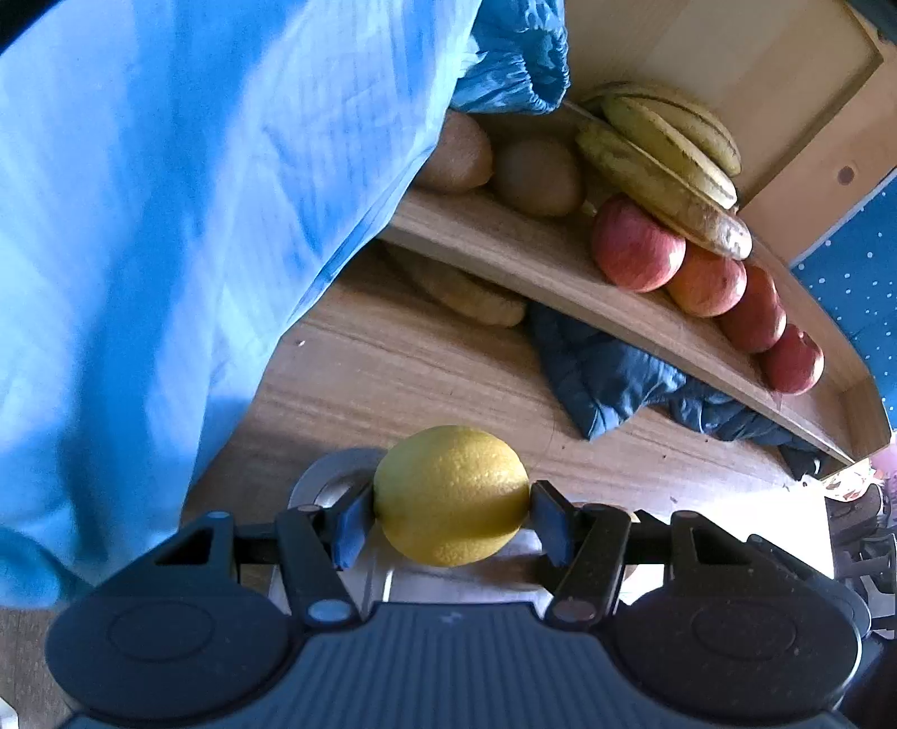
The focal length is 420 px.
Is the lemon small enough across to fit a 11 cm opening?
yes
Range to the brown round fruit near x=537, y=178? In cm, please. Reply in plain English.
21.5 cm.
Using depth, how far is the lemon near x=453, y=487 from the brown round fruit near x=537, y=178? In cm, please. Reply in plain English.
roughly 18.1 cm
